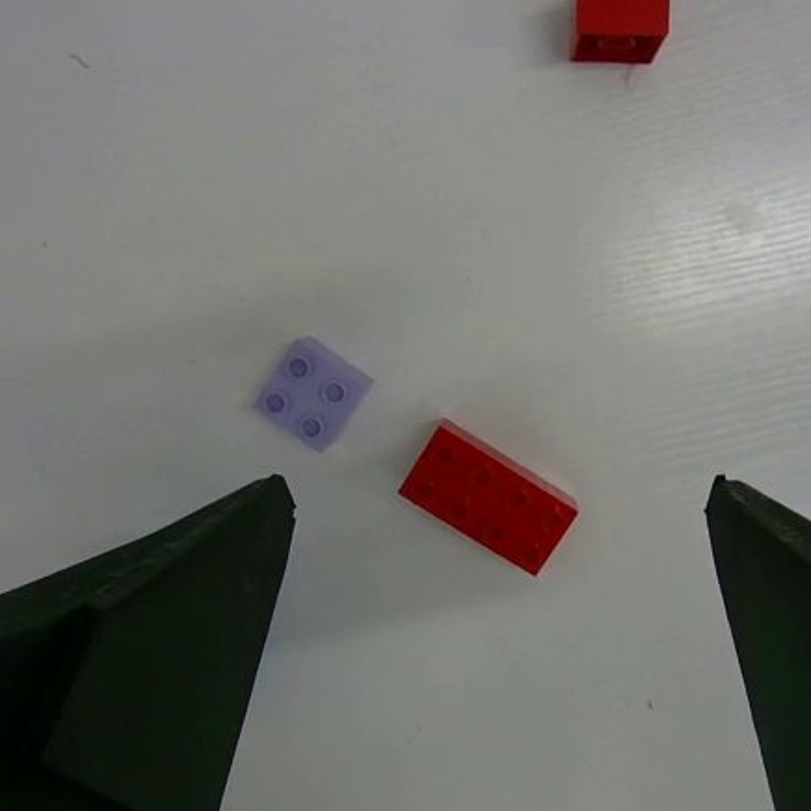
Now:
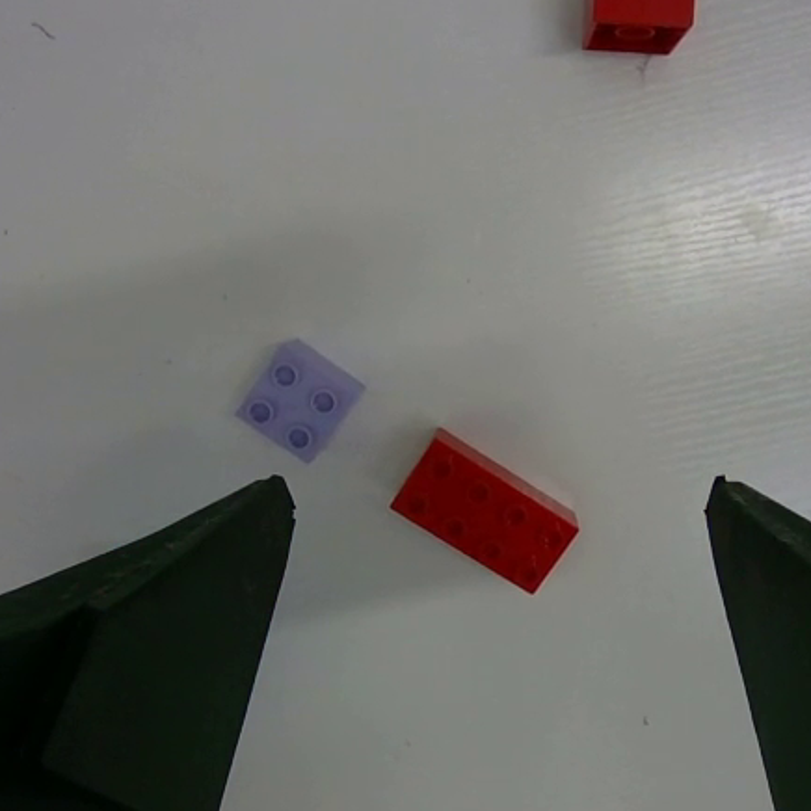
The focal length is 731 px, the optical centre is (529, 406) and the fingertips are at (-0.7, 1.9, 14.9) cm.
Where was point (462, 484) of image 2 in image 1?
[465, 470]
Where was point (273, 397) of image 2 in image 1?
[286, 388]
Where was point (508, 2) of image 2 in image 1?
[499, 21]
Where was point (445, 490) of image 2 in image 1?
[449, 475]
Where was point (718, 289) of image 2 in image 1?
[707, 283]
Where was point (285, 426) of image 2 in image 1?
[298, 416]
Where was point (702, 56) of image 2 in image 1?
[682, 63]
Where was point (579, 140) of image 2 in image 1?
[569, 144]
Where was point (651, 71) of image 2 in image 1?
[635, 79]
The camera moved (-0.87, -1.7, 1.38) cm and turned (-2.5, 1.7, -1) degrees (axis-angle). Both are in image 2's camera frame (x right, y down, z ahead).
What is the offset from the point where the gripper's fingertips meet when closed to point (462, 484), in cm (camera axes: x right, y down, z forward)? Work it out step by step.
In image 1: (465, 470)
Lens distortion: small
With the camera's turn undone = (465, 470) rotated by (2.5, -1.7, 1) degrees = (442, 437)
Shift in y = 437 - 484 = -47 px
Pixels from centre = 437 - 406 = 31 px
Depth = (focal length * move down - pixels from centre * move ahead) / shift = (731 * (-1.7) - 31 * 1.38) / (-47) = (-1242.7 - 42.78) / (-47) = -1285.48 / (-47) = 27.4 cm
Right of the camera = (x - centre x) * depth / focal length = (462 - 529) * 27.4 / 731 = -2.5 cm
Down from the camera = (y - centre y) * depth / focal length = (484 - 406) * 27.4 / 731 = 2.9 cm
Offset = (right, down, depth) - fingertips = (-2.5, 2.9, 27.4) - (-0.7, 1.9, 14.9) = (-1.8, 1.0, 12.5) cm
If I closed now, would that point be between the fingertips? no
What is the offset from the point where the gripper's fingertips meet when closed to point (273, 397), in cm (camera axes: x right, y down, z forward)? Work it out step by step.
In image 1: (286, 388)
Lens distortion: small
With the camera's turn undone = (286, 388) rotated by (2.5, -1.7, 1) degrees = (262, 351)
Shift in y = 351 - 397 = -46 px
Pixels from centre = 351 - 406 = -55 px
Depth = (focal length * move down - pixels from centre * move ahead) / shift = (731 * (-1.7) - (-55) * 1.38) / (-46) = (-1242.7 - (-75.9)) / (-46) = -1166.8 / (-46) = 25.4 cm
Right of the camera = (x - centre x) * depth / focal length = (273 - 529) * 25.4 / 731 = -8.9 cm
Down from the camera = (y - centre y) * depth / focal length = (397 - 406) * 25.4 / 731 = -0.3 cm
Offset = (right, down, depth) - fingertips = (-8.9, -0.3, 25.4) - (-0.7, 1.9, 14.9) = (-8.2, -2.2, 10.5) cm
If I closed now, would that point be between the fingertips? no
